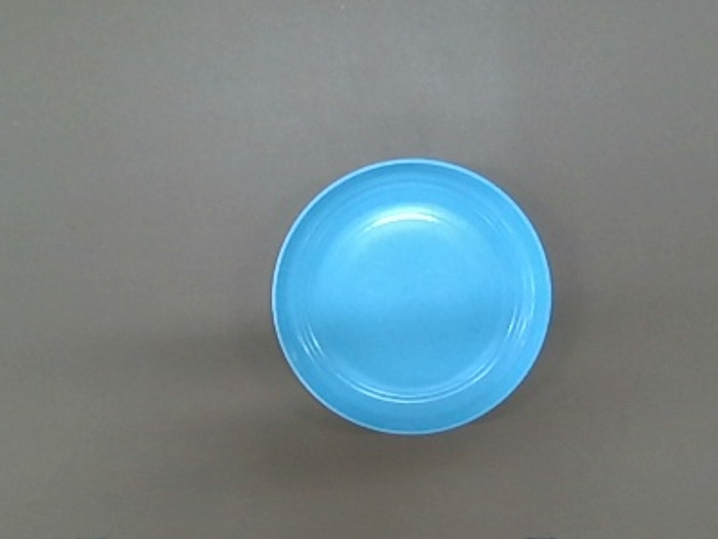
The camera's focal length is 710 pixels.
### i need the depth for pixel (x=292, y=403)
roughly 20.8 inches

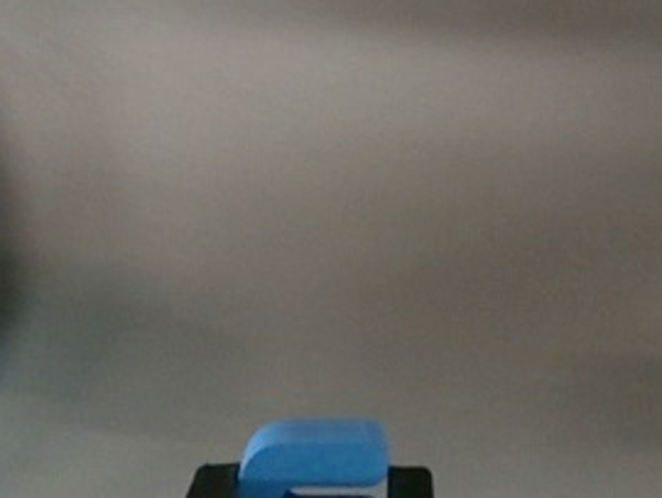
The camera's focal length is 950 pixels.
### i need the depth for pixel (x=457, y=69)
roughly 6.7 inches

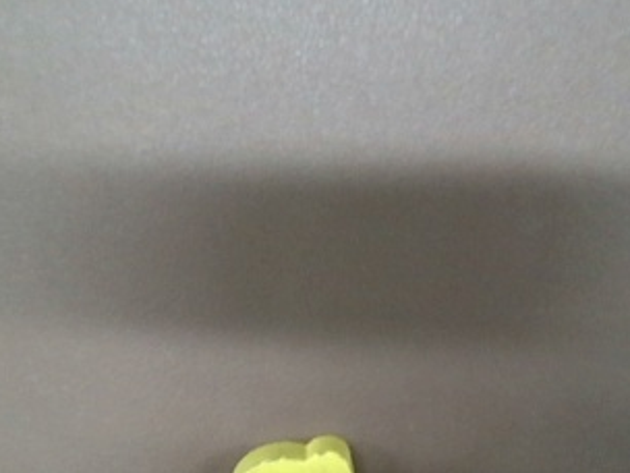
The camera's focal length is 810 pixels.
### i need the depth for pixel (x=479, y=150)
roughly 5.5 inches

